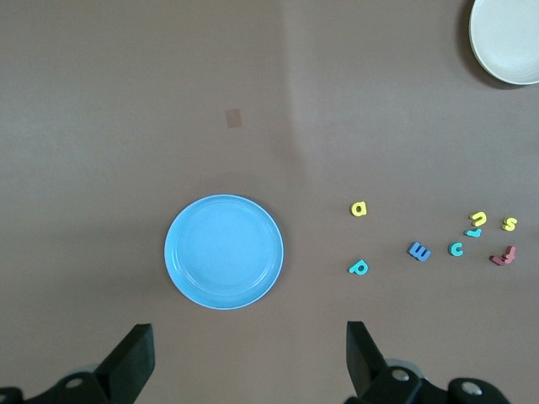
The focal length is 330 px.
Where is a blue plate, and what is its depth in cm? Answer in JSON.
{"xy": [223, 244], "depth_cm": 56.3}
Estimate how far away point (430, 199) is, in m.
0.583
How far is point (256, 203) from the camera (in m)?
0.563
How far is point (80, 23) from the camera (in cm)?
50.7
